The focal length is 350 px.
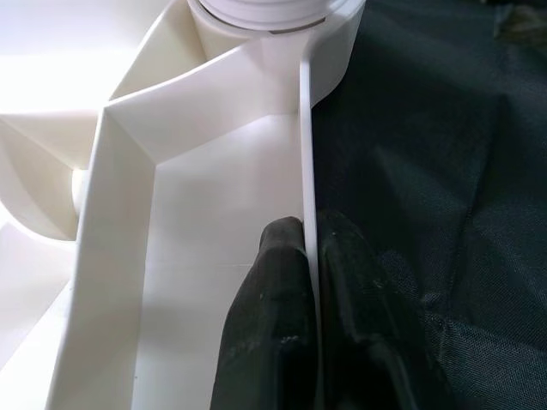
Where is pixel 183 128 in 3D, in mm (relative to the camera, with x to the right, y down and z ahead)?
(-39, -33, 151)

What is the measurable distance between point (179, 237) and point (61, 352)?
0.060 metres

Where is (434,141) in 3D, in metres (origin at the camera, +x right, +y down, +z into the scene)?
(0.069, -0.028, 0.149)

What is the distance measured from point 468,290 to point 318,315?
8.0cm

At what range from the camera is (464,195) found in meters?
0.138

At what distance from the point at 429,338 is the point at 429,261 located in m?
0.027

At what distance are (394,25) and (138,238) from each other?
0.166m

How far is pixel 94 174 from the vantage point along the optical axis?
0.427ft

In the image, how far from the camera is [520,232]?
5.16 inches

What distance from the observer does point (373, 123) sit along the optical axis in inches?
6.10

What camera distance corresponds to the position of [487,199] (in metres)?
0.138

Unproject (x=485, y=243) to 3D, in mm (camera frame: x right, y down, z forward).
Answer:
(79, 14, 129)

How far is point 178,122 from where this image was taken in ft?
0.484

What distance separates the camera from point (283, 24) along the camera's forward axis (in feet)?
0.385

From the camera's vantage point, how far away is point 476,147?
0.147 metres

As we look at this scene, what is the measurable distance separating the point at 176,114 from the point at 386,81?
3.89 inches

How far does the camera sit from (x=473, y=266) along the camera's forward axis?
12.5cm

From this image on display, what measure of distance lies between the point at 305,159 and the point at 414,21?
0.132 metres
